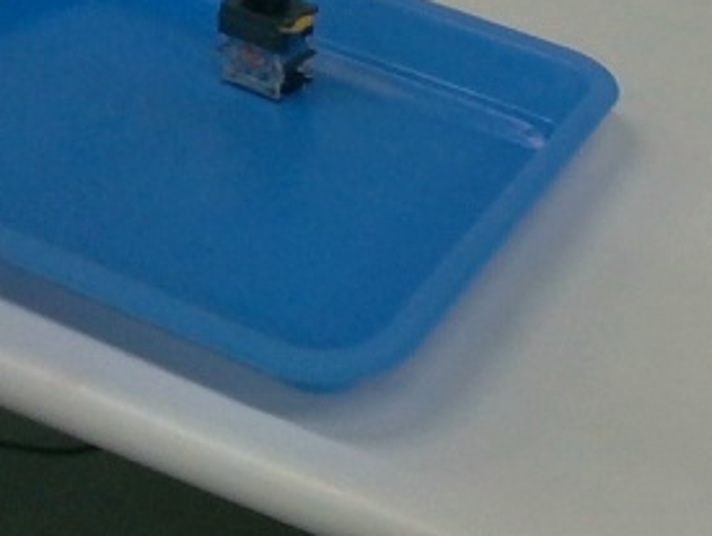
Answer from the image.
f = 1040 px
- Which has more distance from the camera: pixel 500,449 or pixel 708,172?
- pixel 708,172
- What's the distance to pixel 330,293 from the camera position in millimeters?
- 394 millimeters
- quick q: pixel 387,55 under 1200 millimeters from the cam? (yes/no)
- yes
- Need to know the nearer one: pixel 594,425 or pixel 684,37.
- pixel 594,425
- Pixel 387,55 to pixel 330,293, how far in millimeters?
- 180 millimeters
- Where along the depth axis is pixel 692,498, counting from the camera in millimeters?
- 324 millimeters
- How far would I have to move to get from pixel 684,37 to pixel 692,498 in a straight line in millimeters?
- 354 millimeters
